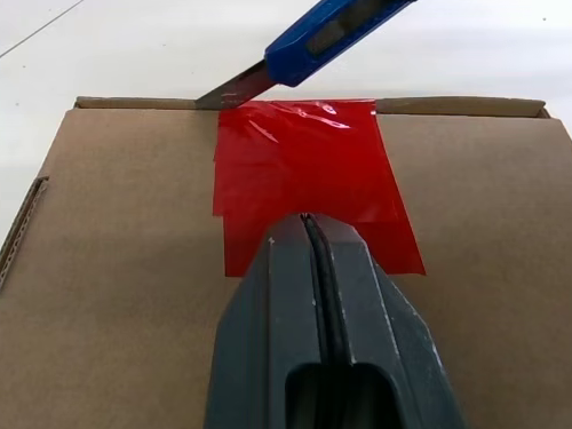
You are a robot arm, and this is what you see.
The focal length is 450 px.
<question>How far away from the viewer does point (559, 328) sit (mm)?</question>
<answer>93</answer>
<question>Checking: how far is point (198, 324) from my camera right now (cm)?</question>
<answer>9.3</answer>
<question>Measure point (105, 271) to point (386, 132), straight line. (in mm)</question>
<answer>83</answer>
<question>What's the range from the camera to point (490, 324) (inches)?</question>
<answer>3.7</answer>
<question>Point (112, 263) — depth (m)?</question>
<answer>0.102</answer>
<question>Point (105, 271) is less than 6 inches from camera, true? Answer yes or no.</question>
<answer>yes</answer>
